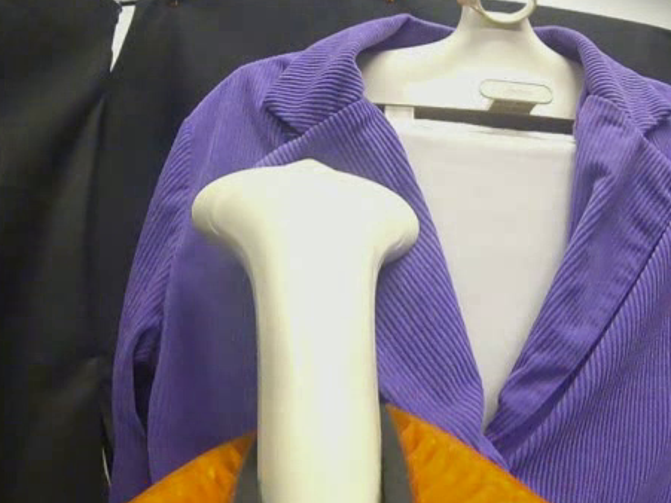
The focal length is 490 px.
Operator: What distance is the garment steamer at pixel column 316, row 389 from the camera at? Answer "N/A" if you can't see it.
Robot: It's 123 millimetres away.
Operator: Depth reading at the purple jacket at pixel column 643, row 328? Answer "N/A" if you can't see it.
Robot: Its depth is about 242 millimetres.
